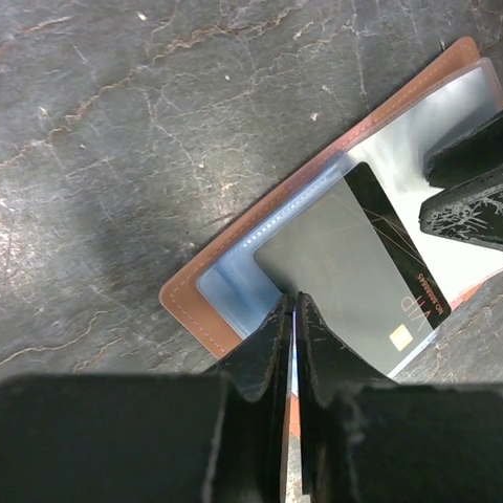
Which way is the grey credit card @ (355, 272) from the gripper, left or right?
right

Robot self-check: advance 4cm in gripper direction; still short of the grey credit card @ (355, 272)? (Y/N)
N.

